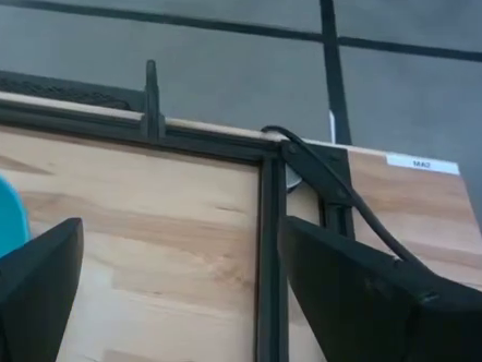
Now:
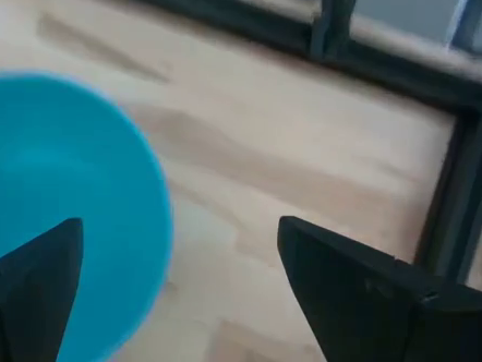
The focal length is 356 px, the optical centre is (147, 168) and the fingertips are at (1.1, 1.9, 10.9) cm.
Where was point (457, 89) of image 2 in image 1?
[247, 149]
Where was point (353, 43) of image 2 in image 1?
[170, 127]
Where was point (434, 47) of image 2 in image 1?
[226, 127]
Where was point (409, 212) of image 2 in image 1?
[243, 235]
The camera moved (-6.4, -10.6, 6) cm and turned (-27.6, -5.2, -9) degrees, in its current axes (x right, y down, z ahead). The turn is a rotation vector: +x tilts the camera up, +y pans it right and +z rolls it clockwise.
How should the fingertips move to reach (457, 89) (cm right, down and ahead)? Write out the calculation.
In image 1: (247, 149)
Lens distortion: small
Without the rotation = (247, 149) rotated by (27.6, 5.2, 9) degrees = (319, -23)
Shift in x = 319 - 457 = -138 px
Pixels from centre = 319 - 147 = 172 px
Depth = (focal length * move right - pixels from centre * move ahead) / shift = (356 * (-6.4) - 172 * 6) / (-138) = (-2278.4 - 1032) / (-138) = -3310.4 / (-138) = 24.0 cm
Right of the camera: about 21.2 cm
Down from the camera: about -5.4 cm
From the fingertips = (right, down, depth) - fingertips = (21.2, -5.4, 24.0) - (1.1, 1.9, 10.9) = (20.1, -7.3, 13.1) cm
Between the fingers? no
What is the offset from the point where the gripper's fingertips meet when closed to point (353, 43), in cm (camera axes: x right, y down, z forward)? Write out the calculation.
In image 1: (170, 127)
Lens distortion: small
Without the rotation = (170, 127) rotated by (27.6, 5.2, 9) degrees = (234, -66)
Shift in x = 234 - 353 = -119 px
Pixels from centre = 234 - 147 = 87 px
Depth = (focal length * move right - pixels from centre * move ahead) / shift = (356 * (-6.4) - 87 * 6) / (-119) = (-2278.4 - 522) / (-119) = -2800.4 / (-119) = 23.5 cm
Right of the camera: about 13.8 cm
Down from the camera: about -8.4 cm
From the fingertips = (right, down, depth) - fingertips = (13.8, -8.4, 23.5) - (1.1, 1.9, 10.9) = (12.7, -10.3, 12.6) cm
Between the fingers? no
